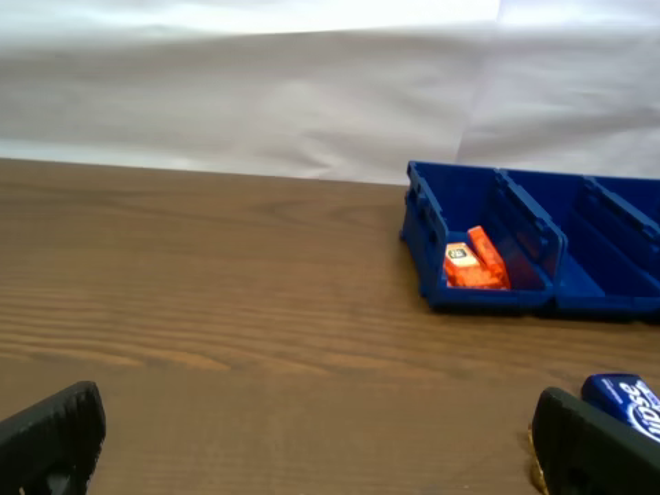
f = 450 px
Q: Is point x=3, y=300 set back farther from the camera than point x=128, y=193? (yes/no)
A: no
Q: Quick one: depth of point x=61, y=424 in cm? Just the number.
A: 8.4
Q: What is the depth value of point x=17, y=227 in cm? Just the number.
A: 44.9
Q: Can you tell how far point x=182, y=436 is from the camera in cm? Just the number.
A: 27.0
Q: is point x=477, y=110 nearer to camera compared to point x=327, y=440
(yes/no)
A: no
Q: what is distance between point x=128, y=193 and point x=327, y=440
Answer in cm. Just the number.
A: 40.5
